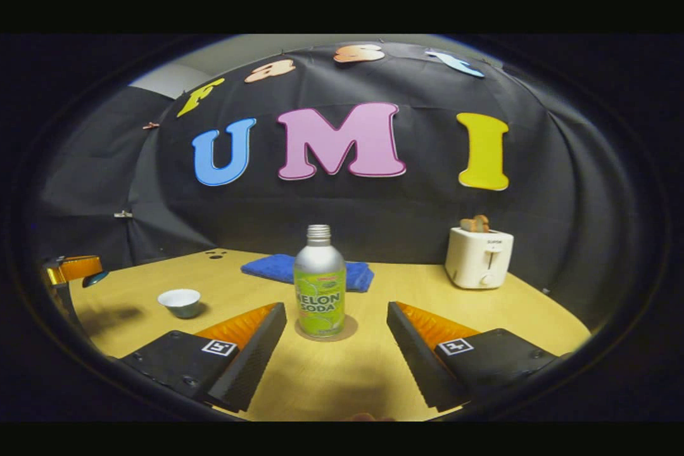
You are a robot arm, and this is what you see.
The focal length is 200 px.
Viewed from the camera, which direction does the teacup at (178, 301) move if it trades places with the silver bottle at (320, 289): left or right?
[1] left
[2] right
2
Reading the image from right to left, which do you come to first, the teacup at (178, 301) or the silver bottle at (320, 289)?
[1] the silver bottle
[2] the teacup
1
